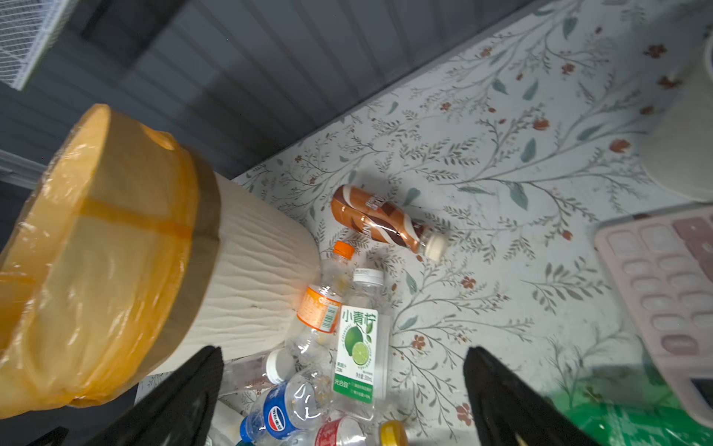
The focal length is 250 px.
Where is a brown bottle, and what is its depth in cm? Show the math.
Location: (362, 211)
Edges: (333, 196), (444, 251)
Apparent size = sqrt((444 - 333)**2 + (251 - 196)**2) = 124 px
True size ~ 16.3 cm
Distance from the camera = focal length * true size / apparent size = 250 * 16.3 / 124 = 32.9 cm
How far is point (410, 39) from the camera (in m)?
0.419
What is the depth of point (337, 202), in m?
0.359
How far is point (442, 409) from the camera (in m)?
0.272
